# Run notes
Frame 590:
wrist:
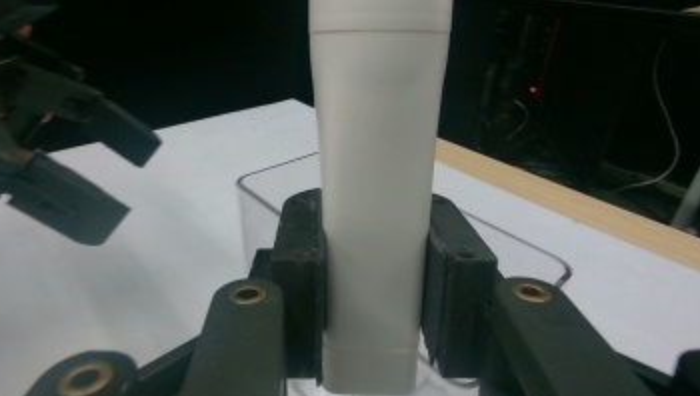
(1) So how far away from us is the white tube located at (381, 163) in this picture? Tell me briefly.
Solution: The camera is 3.2 inches from the white tube located at (381, 163).
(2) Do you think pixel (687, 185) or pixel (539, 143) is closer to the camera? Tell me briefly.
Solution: Pretty sure it's pixel (687, 185).
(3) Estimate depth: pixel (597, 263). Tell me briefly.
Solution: 12.8 inches.
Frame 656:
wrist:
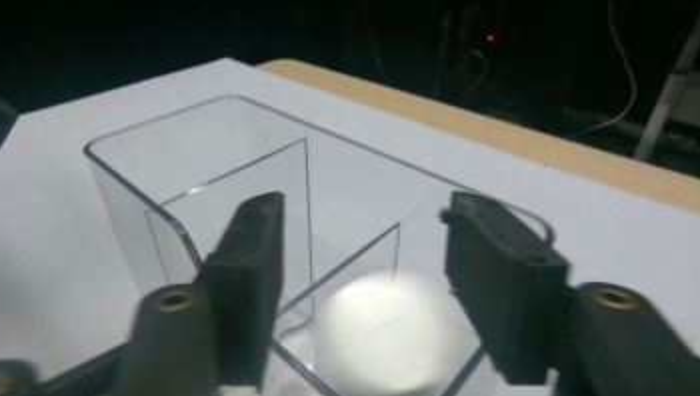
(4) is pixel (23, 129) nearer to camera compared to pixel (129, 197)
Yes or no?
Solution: No
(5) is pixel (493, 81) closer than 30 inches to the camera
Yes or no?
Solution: No
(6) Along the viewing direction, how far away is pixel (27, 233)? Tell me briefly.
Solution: Close to 10.2 inches.
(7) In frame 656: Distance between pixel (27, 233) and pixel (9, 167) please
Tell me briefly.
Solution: That's roughly 4.1 inches.
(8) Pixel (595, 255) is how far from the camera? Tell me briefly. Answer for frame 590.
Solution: Looks like 13.1 inches.
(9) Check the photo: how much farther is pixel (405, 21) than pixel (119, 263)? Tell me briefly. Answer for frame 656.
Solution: It's 48.2 inches farther away.
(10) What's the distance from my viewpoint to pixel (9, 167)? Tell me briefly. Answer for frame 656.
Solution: 12.8 inches or so.
